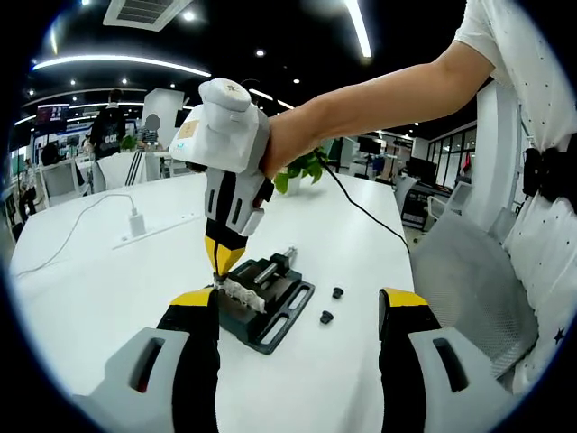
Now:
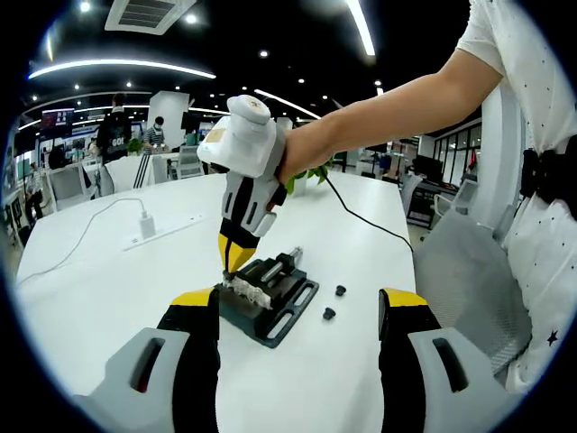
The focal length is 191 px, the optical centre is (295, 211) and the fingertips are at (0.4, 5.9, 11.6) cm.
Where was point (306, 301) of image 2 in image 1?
[301, 304]
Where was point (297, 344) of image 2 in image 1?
[293, 349]
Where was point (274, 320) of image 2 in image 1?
[268, 325]
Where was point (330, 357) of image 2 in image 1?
[328, 363]
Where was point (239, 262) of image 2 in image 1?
[229, 264]
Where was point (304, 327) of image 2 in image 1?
[300, 332]
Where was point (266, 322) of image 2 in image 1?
[260, 327]
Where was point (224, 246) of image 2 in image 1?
[212, 247]
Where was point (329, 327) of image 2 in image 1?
[326, 331]
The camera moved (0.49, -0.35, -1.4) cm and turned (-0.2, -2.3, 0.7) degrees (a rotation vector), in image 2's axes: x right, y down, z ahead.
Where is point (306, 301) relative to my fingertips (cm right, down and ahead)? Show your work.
In image 1: (301, 304)
Lens distortion: small
With the camera's turn undone = (301, 304) rotated by (0.2, 2.3, -0.7) degrees = (310, 303)
Shift in x = 310 - 306 = 4 px, too small to triangulate
Depth: about 27.4 cm
Right of the camera: about 1.6 cm
Down from the camera: about 14.1 cm
Offset = (right, down, depth) - fingertips = (1.6, 14.1, 27.4) - (0.4, 5.9, 11.6) = (1.2, 8.2, 15.8) cm
Is that point where the fingertips would close? no
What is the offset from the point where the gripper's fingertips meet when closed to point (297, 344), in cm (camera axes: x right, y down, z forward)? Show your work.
In image 1: (293, 349)
Lens distortion: too large to triangulate
Depth: about 20.3 cm
Right of the camera: about 0.2 cm
Down from the camera: about 17.2 cm
Offset = (right, down, depth) - fingertips = (0.2, 17.2, 20.3) - (0.4, 5.9, 11.6) = (-0.2, 11.3, 8.7) cm
Is that point where the fingertips would close? no
